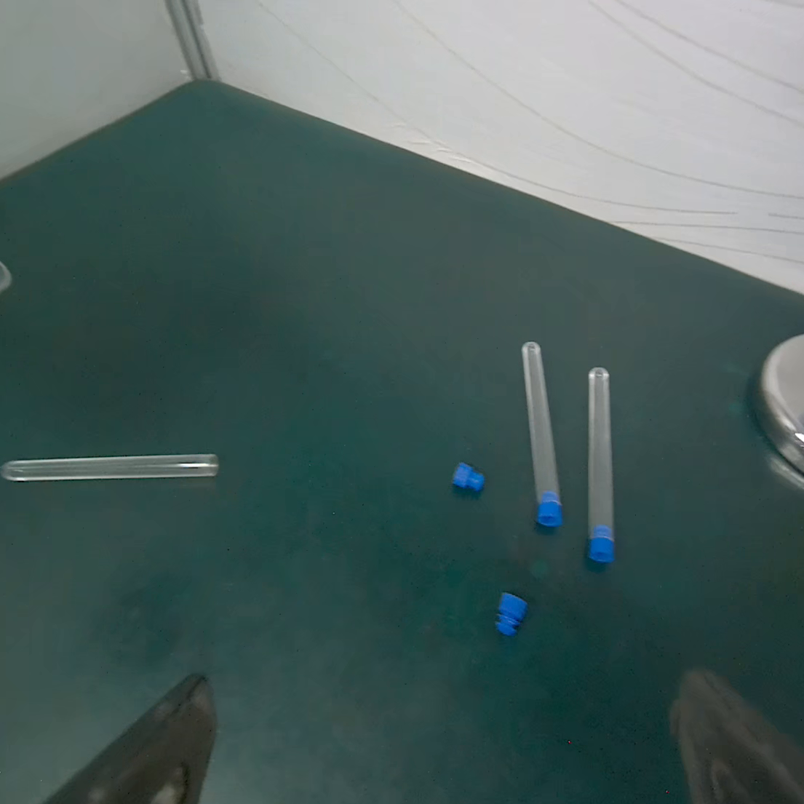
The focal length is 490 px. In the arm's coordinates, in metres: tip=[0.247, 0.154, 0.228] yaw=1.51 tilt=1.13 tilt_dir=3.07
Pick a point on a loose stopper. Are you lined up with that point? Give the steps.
Loose stopper: pixel (513, 610)
Going straight down, the gripper lands at: (432, 792)
Offset right in the picture ≈ 0.050 m
Offset up in the picture ≈ 0.089 m
Picture right, in the arm's axes = (cos(yaw), sin(yaw)) = (cos(1.51), sin(1.51)) = (0.061, 0.998)
Picture up, in the arm's axes = (-sin(yaw), cos(yaw)) = (-0.998, 0.061)
Move = offset right × picture right + offset up × picture up = 0.050 × (0.061, 0.998) + 0.089 × (-0.998, 0.061) = (-0.086, 0.055) m
New position = tip + move = (0.247, 0.154) + (-0.086, 0.055) = (0.161, 0.209) m
Length of the move = √((-0.086)² + 0.055²) = 0.102 m
Lined up (within 0.02 m)? 0.102 ≥ 0.02, so no
